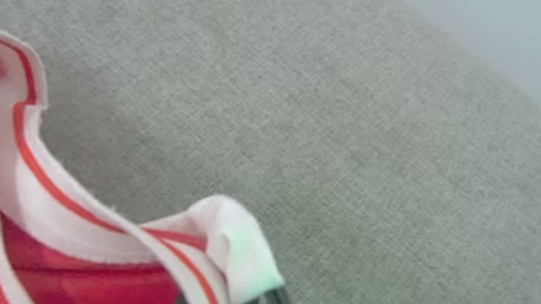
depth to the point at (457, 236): 7.3 inches
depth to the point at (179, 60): 8.0 inches
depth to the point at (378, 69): 8.7 inches
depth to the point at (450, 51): 9.3 inches
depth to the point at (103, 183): 6.7 inches
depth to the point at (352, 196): 7.3 inches
